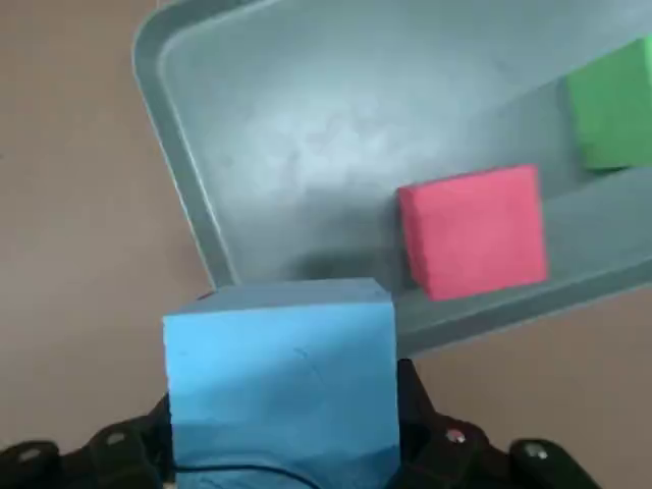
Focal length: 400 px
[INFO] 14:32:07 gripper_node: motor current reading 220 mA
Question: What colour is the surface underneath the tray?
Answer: The surface under the tray is light brown.

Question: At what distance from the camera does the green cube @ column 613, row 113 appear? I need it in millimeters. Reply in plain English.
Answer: Looks like 209 millimetres.

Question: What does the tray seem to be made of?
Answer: Metal, by its dull sheen

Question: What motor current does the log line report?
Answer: The log line reports a motor current of 220 mA.

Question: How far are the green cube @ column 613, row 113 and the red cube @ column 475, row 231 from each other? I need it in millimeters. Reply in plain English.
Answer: 104 millimetres or so.

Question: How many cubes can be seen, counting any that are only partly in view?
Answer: Three cubes

